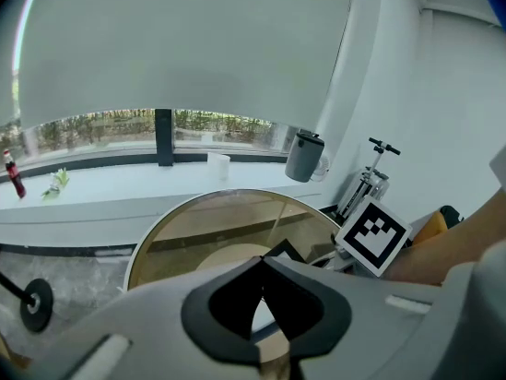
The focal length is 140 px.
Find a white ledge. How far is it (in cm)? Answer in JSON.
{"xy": [134, 192], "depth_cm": 44.1}
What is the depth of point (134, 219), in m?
0.457
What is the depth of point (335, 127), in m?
0.825
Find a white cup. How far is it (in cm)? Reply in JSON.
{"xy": [217, 162], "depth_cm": 62.1}
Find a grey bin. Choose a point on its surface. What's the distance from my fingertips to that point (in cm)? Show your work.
Where the fingertips would meet: at (272, 252), depth ~ 11.0 cm
Grey bin: at (303, 155), depth ~ 78.8 cm
Forward = object depth - fingertip depth = 78.8 - 11.0 = 67.8 cm
Right of the fingertips ~ 23.1 cm
Down from the fingertips ~ -24.9 cm
Straight-line distance = sqrt(forward**2 + right**2 + down**2) = sqrt(67.8**2 + 23.1**2 + (-24.9)**2) = 75.8 cm
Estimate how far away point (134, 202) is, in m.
0.424
